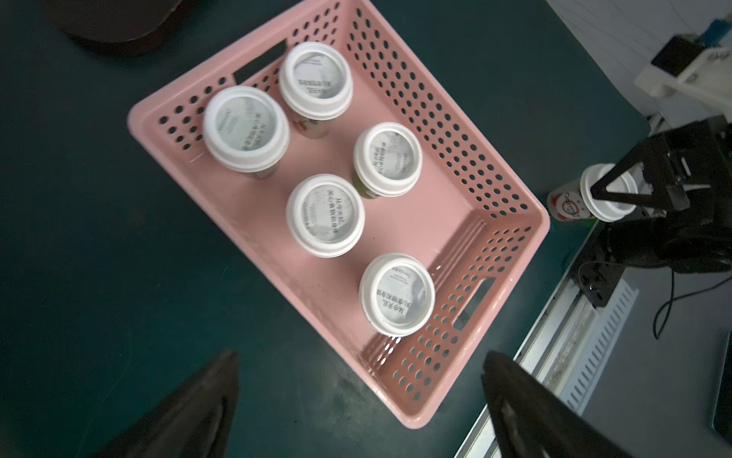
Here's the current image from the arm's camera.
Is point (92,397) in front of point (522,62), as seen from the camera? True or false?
true
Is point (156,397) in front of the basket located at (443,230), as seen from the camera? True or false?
true
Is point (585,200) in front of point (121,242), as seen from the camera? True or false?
false
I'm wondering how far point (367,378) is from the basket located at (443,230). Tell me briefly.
The Euclidean distance from the basket located at (443,230) to point (367,378) measures 7.8 inches.
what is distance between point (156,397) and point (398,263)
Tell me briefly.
Measured point to point, point (156,397) and point (398,263) are 10.0 inches apart.
